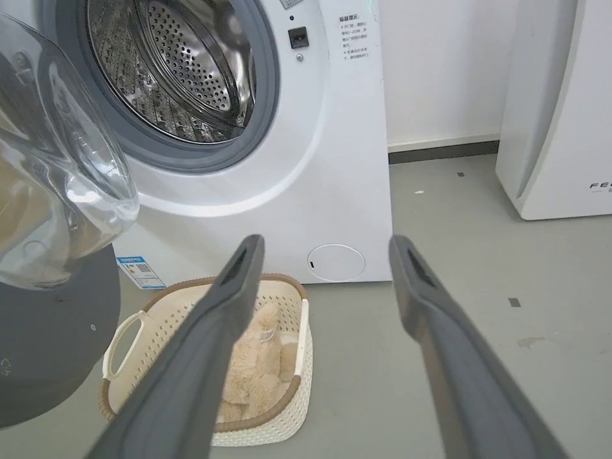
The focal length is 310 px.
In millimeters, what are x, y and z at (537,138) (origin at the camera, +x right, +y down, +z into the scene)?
(464, -184, 599)

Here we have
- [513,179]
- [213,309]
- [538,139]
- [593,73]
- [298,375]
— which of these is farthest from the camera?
[513,179]

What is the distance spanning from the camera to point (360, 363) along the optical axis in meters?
0.555

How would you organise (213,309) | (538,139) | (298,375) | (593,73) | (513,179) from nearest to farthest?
(213,309) → (298,375) → (593,73) → (538,139) → (513,179)

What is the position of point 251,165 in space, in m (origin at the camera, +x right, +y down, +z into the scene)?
(-0.089, -0.106, 0.519)

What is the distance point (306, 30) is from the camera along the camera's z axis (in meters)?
0.377

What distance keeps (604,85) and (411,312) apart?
653mm

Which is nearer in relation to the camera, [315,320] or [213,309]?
[213,309]

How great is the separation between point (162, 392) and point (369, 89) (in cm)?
40.8

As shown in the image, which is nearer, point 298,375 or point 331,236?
point 298,375

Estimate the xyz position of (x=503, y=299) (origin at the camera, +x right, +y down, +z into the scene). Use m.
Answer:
(0.379, 0.134, 0.581)

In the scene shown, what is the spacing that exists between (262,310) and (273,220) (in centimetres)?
15.8

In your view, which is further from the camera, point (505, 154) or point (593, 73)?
point (505, 154)

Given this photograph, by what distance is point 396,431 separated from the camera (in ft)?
1.520

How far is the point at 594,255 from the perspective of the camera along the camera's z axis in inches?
23.59

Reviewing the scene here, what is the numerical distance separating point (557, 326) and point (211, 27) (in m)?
0.939

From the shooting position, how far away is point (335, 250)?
0.596m

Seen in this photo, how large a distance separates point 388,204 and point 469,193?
17.84 inches

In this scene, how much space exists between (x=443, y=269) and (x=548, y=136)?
327mm

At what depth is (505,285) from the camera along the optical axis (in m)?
0.600

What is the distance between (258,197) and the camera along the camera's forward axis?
55.2 centimetres

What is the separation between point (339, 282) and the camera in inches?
25.85

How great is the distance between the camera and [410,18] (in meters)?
0.755
